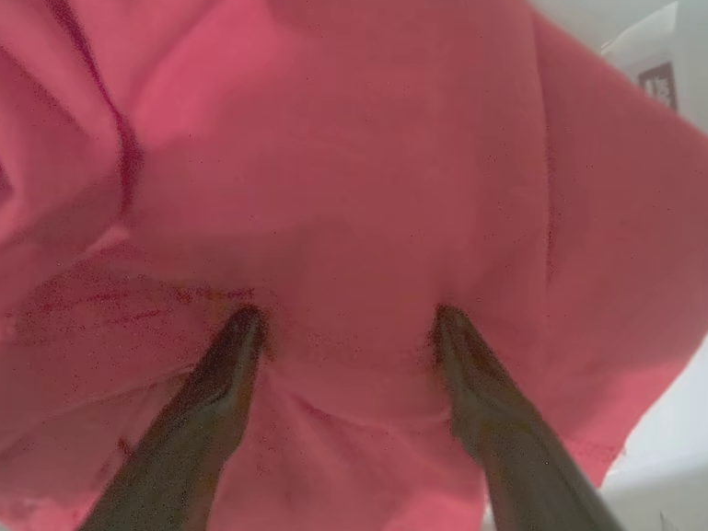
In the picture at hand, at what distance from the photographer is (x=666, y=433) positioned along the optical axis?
13.0 cm

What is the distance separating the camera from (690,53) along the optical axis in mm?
92

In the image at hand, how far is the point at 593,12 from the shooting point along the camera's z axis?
0.299 feet

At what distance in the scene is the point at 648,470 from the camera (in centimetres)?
13.5

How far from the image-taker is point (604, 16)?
0.091 meters

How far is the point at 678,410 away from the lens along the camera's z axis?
0.415 feet
